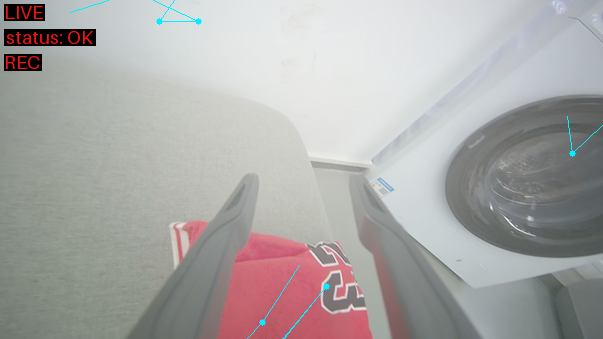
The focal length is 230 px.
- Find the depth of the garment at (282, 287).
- I'd say 19.5cm.
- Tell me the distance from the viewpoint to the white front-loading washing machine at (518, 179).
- Its depth is about 59.5cm.
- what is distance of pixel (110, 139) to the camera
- Looks like 23.5cm.
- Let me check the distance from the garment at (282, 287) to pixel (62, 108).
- Looks like 28.8cm.
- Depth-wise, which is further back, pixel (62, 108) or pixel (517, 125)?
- Looks like pixel (517, 125).
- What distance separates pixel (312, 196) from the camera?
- Its depth is about 34.4cm.
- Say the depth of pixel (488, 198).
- The depth is 65.3cm.
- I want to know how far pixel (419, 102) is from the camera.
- Pixel (419, 102) sits about 69.6cm away.
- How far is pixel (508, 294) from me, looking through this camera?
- 106.3cm.
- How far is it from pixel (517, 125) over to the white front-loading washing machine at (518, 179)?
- 17.7cm
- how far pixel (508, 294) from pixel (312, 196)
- Somewhere around 134.9cm.
